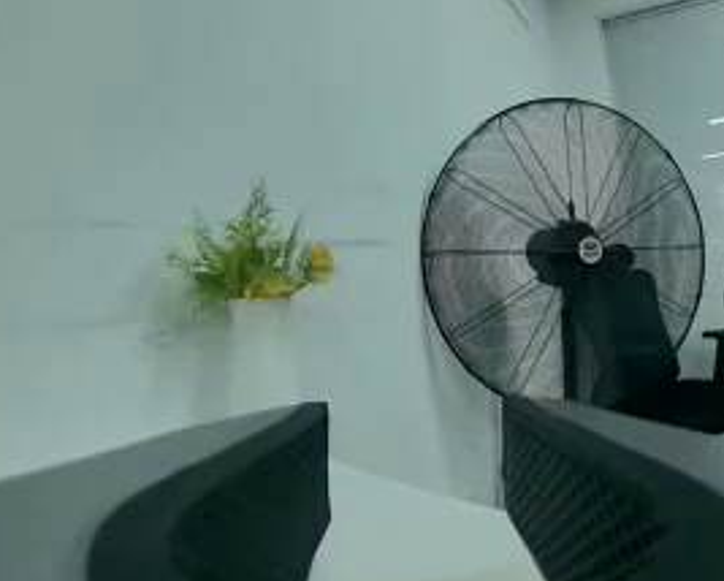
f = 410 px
1. Tell me the distance from the camera to the spot at pixel column 549, row 120.
[A] 67 inches
[B] 35 inches
B
2. If I drew a straight line from the spot at pixel column 568, row 161 to the spot at pixel column 413, row 509, how long would it be?
[A] 109 inches
[B] 61 inches
[C] 34 inches
C
3. between the spot at pixel column 315, row 55 and the spot at pixel column 568, row 161 which is further from camera
[A] the spot at pixel column 568, row 161
[B] the spot at pixel column 315, row 55
A
4. Which is further off, the spot at pixel column 158, row 327 or the spot at pixel column 603, row 145?
[A] the spot at pixel column 603, row 145
[B] the spot at pixel column 158, row 327
A
5. how far is the spot at pixel column 315, row 55 from the spot at pixel column 332, row 310 in real life
[A] 34 inches
[B] 125 inches
[C] 18 inches
[D] 65 inches
C
6. Which one is more distant from the lens: the spot at pixel column 413, row 509 or the spot at pixel column 332, row 310?
[A] the spot at pixel column 332, row 310
[B] the spot at pixel column 413, row 509
A
7. How long would a straight line from the spot at pixel column 549, row 120 to the spot at pixel column 603, row 145 be?
[A] 6 inches
[B] 3 inches
[C] 2 inches
[D] 4 inches
A
